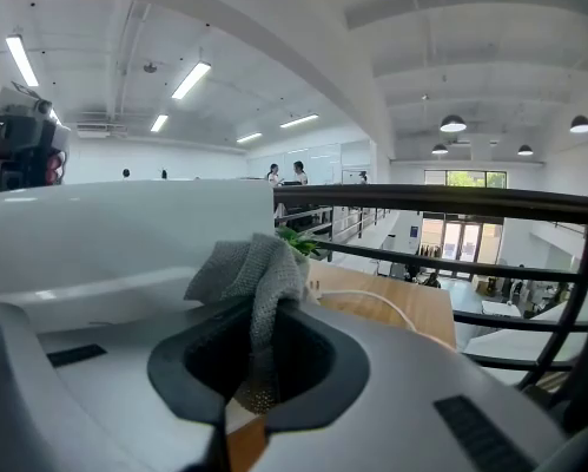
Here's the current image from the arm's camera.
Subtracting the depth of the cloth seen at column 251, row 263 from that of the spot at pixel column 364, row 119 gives 2.58 m.
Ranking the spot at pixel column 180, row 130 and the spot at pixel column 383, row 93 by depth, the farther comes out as the spot at pixel column 180, row 130.
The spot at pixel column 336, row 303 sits 0.41 m from the camera.
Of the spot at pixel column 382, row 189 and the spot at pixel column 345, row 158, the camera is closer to the spot at pixel column 382, row 189.
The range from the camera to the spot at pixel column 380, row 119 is 3.39 m.
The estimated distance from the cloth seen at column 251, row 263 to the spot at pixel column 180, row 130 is 6.35 m.
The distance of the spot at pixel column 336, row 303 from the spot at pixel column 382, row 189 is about 0.39 m.
